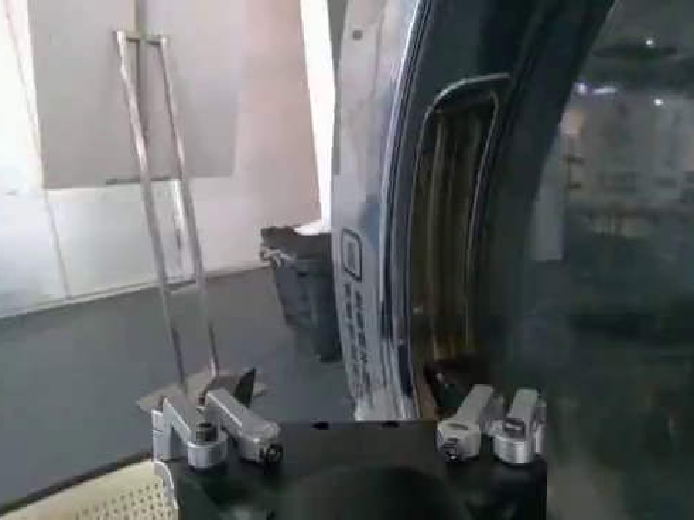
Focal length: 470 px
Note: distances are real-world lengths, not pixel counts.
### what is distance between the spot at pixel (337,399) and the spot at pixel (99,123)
1.04 m

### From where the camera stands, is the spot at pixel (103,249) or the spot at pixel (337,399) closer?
the spot at pixel (337,399)

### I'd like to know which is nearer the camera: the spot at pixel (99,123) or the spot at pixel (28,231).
the spot at pixel (99,123)

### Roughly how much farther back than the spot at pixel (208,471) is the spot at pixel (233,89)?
1.23 m

